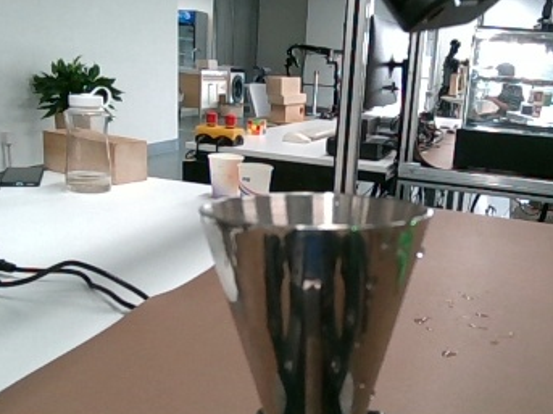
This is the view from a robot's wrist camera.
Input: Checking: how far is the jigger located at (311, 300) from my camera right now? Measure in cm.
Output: 10.6 centimeters
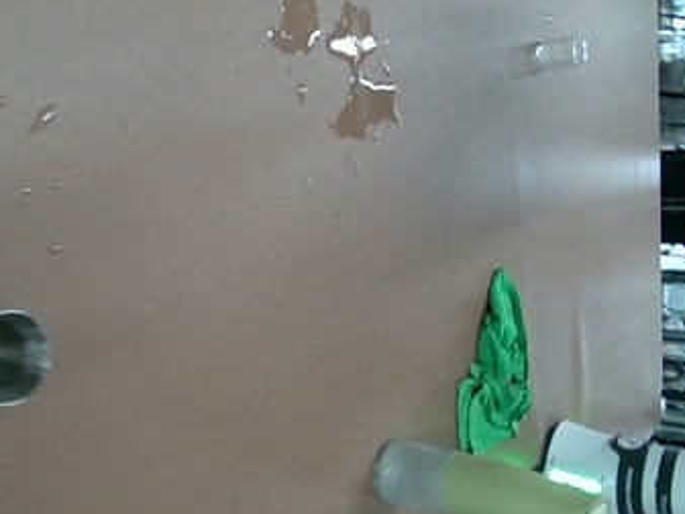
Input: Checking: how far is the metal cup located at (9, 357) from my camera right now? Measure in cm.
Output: 38.2 centimeters
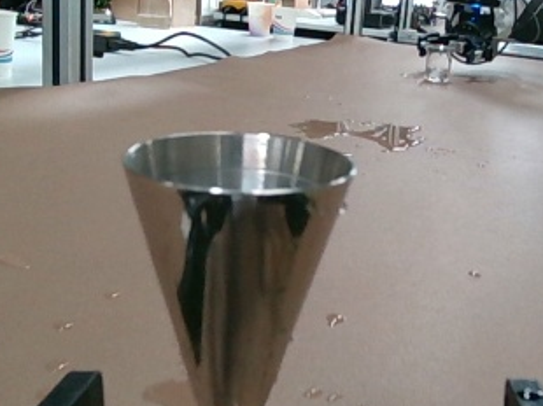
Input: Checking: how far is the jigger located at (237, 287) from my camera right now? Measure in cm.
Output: 13.0 centimeters
